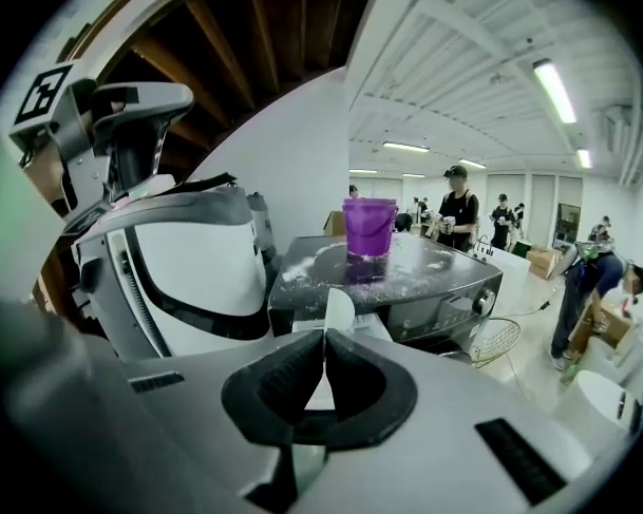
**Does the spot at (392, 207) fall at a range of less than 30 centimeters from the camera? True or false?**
false

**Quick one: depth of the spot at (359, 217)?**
about 43.3 centimeters

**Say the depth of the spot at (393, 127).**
about 254.3 centimeters

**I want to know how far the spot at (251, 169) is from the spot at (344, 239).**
about 134.1 centimeters

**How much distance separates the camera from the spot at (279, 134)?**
about 131.0 centimeters

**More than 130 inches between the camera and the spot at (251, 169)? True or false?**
false

